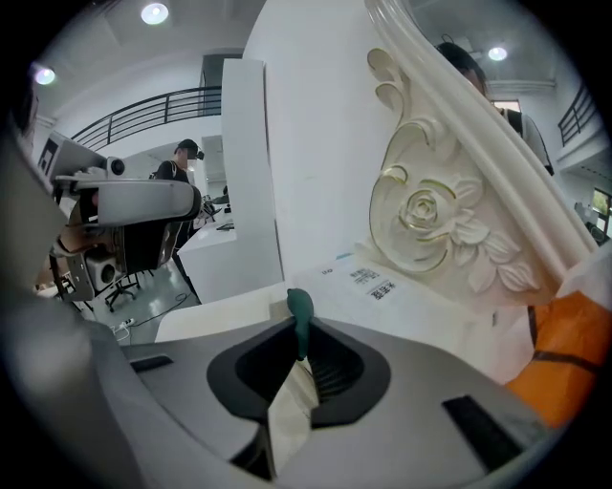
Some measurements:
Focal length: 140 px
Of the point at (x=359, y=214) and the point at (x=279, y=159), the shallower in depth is the point at (x=359, y=214).
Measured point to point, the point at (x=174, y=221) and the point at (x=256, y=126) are 84 cm apart.
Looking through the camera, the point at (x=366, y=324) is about 11 cm away.
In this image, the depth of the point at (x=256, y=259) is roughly 83 cm.
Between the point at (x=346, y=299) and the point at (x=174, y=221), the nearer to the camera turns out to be the point at (x=174, y=221).
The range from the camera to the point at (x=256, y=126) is 63 cm.
